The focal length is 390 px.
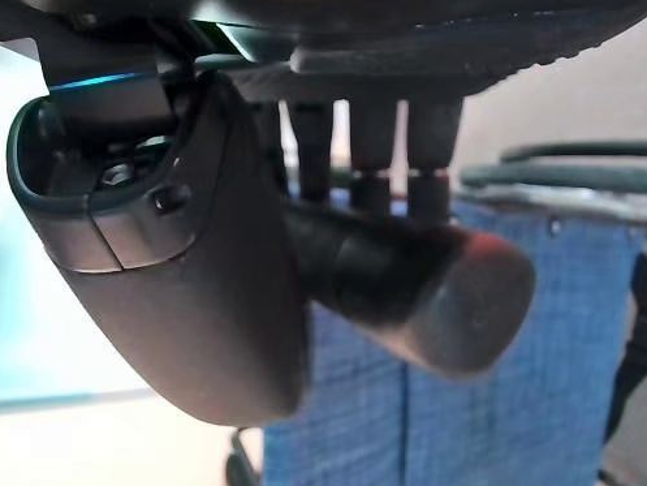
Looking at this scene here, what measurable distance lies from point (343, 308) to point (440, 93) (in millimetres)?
57

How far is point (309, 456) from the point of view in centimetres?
26.2

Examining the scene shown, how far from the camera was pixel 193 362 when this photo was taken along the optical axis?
71 millimetres

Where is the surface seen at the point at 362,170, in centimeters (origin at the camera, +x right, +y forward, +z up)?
(1.3, 13.1, 2.4)

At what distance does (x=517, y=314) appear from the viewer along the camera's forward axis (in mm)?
91

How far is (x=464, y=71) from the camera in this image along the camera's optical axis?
0.214ft

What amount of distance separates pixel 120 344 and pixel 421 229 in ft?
0.22

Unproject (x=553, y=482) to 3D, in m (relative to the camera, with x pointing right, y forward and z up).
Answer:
(0.224, 0.392, -0.232)

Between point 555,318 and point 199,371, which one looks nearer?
point 199,371

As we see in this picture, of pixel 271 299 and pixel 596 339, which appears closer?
pixel 271 299

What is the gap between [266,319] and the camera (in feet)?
0.24

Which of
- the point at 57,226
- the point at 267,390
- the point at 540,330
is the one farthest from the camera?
the point at 540,330

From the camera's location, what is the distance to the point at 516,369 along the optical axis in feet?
1.15

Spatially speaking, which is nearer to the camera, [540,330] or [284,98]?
[284,98]

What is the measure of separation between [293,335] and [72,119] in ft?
0.18

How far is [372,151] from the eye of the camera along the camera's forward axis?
0.13 meters

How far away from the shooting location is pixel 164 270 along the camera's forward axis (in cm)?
6.0

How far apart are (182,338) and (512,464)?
395mm

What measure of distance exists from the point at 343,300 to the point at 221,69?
5.8 centimetres

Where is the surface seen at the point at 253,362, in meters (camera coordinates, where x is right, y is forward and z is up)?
(-0.013, 0.075, -0.023)

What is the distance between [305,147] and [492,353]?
7.8cm

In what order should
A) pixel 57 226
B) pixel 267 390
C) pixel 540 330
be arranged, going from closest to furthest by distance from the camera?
pixel 57 226 → pixel 267 390 → pixel 540 330

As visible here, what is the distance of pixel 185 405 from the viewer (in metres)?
0.08
